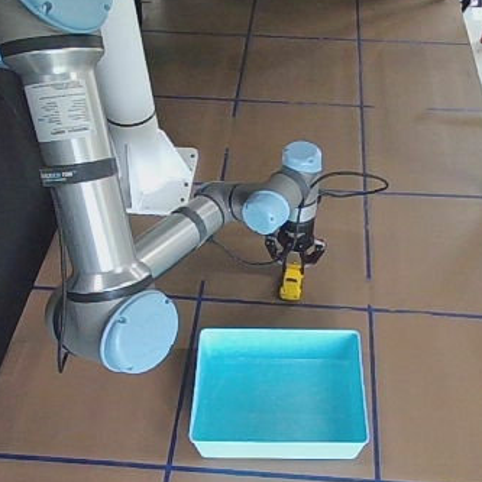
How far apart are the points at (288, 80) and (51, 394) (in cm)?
127.5
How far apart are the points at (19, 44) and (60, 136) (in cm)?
9.9
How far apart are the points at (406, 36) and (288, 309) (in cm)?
130.8
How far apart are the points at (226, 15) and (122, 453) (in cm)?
174.2
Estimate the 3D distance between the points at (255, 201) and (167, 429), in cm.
47.8
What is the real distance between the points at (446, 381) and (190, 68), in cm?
135.5
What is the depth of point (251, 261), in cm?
131.9
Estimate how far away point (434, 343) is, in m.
1.188
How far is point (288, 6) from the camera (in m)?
2.070
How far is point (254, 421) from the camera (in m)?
1.070
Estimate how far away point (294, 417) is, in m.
1.076
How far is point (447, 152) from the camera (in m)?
1.566
